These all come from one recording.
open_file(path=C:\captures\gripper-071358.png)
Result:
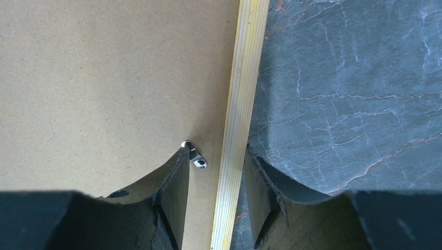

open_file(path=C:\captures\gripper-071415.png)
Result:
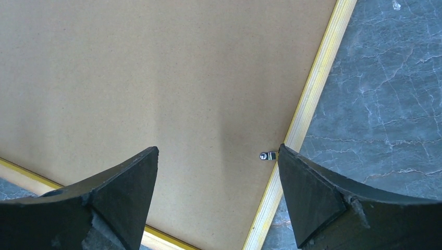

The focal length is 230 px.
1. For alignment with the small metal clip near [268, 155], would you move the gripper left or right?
right
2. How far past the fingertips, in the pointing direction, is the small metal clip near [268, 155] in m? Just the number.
0.037
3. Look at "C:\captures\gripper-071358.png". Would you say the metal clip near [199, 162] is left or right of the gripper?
left
